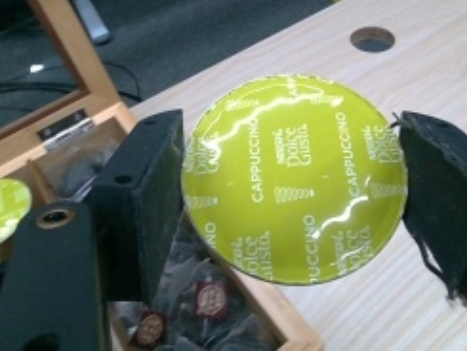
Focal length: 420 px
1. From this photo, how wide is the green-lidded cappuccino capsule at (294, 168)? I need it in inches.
around 1.8 in
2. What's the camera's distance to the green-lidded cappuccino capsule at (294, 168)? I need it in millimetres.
around 83 mm
